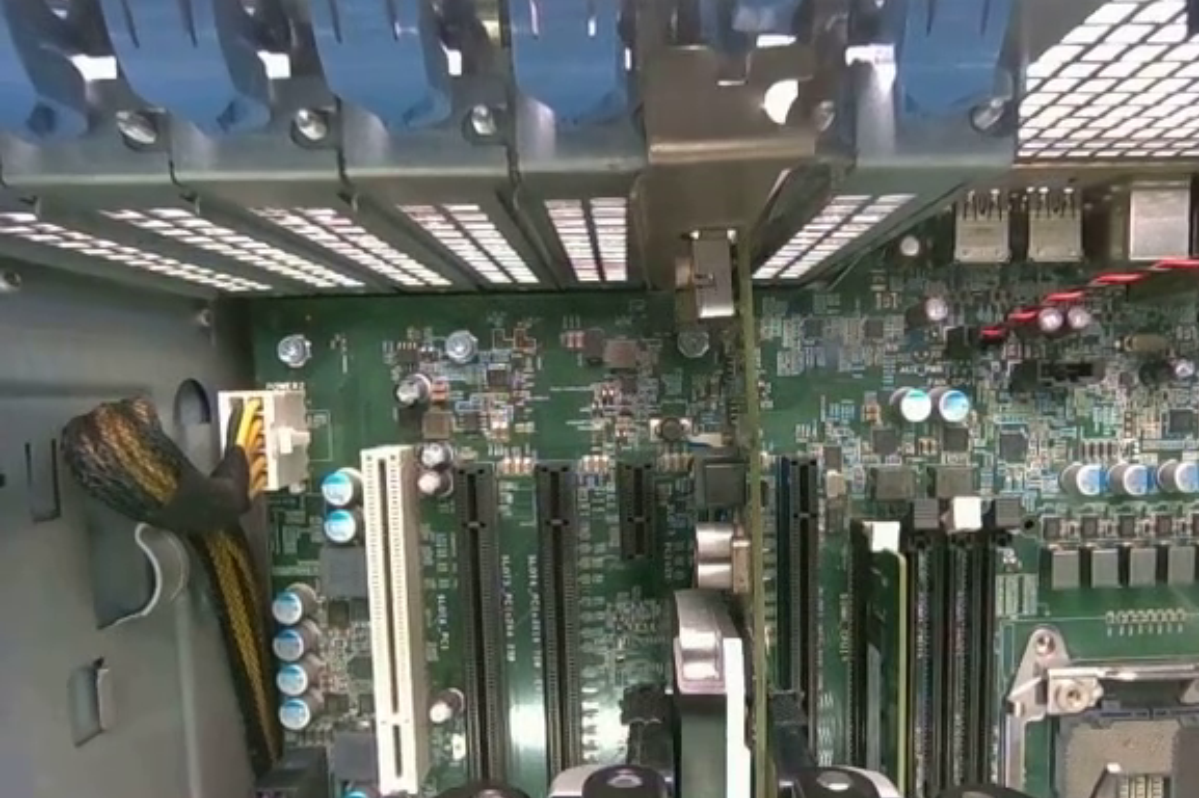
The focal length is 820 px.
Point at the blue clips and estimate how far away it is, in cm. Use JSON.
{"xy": [562, 19], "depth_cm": 8.3}
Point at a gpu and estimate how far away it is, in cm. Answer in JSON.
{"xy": [711, 684], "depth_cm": 13.3}
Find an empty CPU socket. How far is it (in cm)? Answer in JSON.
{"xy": [1133, 757], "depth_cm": 22.0}
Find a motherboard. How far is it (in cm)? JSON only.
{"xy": [1040, 373], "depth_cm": 20.1}
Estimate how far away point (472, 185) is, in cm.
10.4
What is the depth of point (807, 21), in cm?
9.5
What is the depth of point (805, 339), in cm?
21.0
